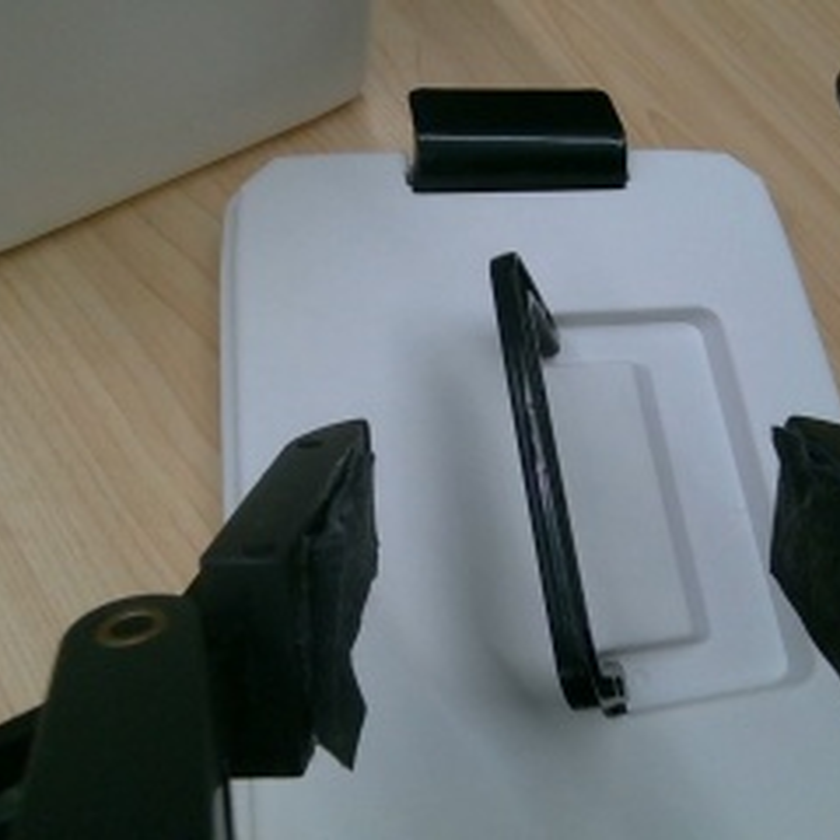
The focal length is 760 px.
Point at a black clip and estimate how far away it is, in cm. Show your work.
Position in the image: (516, 138)
Endpoints: (414, 140), (624, 140)
Apparent size = 624 − 414 = 210 px
Real size ≈ 6.5 cm
Distance = focal length × real size / apparent size = 760 × 6.5 / 210 = 23.5 cm
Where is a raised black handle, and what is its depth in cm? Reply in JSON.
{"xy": [551, 474], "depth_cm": 16.0}
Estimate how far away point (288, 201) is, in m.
0.224
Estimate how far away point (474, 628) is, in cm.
18.7
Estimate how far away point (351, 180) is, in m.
0.230
